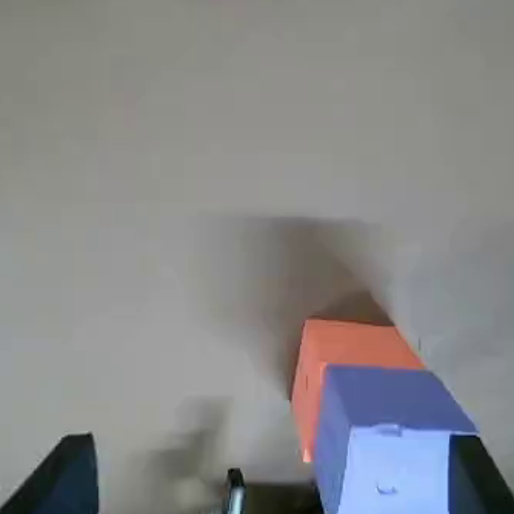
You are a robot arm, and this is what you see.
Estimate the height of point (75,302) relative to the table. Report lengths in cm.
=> 0.0
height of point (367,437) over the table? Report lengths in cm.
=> 12.5
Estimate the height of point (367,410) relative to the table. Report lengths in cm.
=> 11.1
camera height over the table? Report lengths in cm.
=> 33.4
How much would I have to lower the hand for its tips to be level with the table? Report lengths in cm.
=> 19.6
